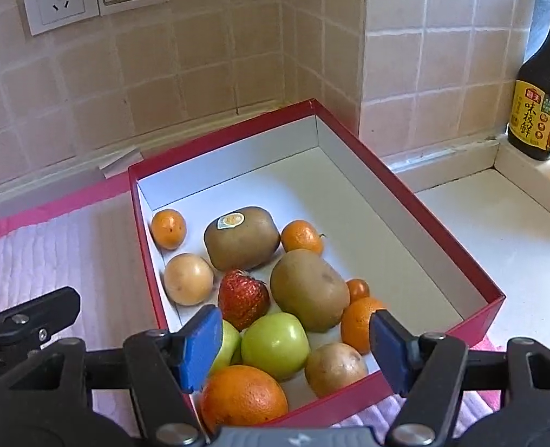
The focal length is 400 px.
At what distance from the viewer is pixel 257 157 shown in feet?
1.473

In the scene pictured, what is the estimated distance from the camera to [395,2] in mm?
322

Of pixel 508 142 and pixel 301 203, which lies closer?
pixel 301 203

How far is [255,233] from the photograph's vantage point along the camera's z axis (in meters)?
0.343

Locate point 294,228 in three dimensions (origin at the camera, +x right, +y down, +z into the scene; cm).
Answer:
(1.7, 0.5, 34.6)

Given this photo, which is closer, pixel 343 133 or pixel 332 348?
pixel 332 348

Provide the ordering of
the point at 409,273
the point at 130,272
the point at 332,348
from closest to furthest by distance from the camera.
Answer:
the point at 332,348 → the point at 409,273 → the point at 130,272

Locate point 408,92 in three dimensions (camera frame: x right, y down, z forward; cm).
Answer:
(14.1, -14.0, 39.5)

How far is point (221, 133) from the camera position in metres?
0.416

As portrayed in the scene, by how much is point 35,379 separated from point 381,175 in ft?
1.042

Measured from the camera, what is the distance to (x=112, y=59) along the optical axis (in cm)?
43.1

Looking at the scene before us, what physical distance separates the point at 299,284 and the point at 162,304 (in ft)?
0.339

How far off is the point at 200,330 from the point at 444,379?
6.7 cm

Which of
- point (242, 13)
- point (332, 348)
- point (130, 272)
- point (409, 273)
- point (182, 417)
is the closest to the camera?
point (182, 417)

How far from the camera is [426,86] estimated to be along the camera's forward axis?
0.398 metres

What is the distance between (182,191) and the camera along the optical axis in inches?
17.30

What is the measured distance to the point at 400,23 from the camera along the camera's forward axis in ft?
1.107

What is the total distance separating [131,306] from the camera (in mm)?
346

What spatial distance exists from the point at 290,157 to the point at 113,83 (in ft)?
0.793

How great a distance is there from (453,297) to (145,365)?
272mm

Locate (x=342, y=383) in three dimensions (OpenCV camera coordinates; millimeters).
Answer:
(44, 105, 247)

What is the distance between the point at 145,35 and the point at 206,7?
82mm

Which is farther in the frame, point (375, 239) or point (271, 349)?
point (375, 239)
